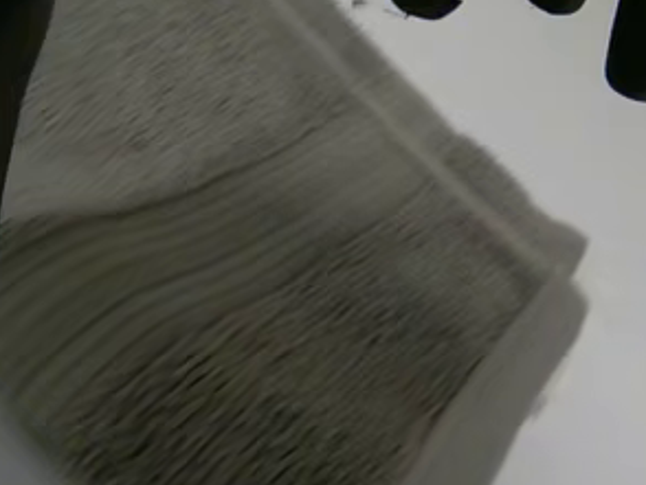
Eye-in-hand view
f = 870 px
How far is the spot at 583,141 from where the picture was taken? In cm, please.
42.2 cm
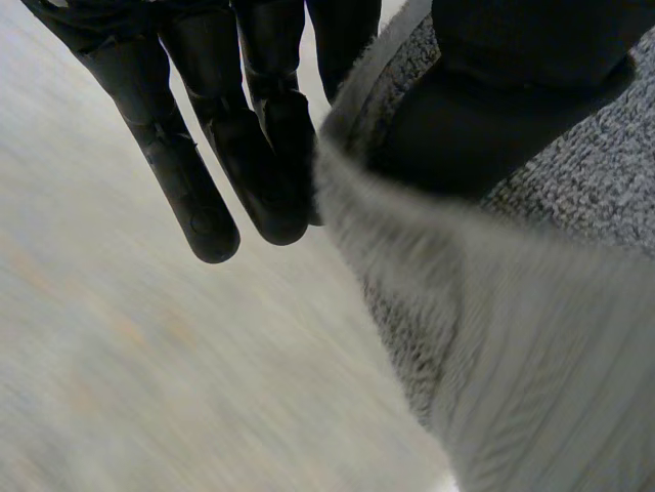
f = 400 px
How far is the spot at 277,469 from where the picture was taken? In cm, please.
51.6 cm
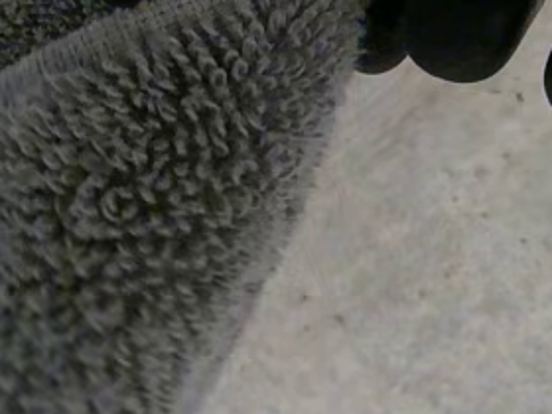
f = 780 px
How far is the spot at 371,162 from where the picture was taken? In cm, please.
73.2 cm
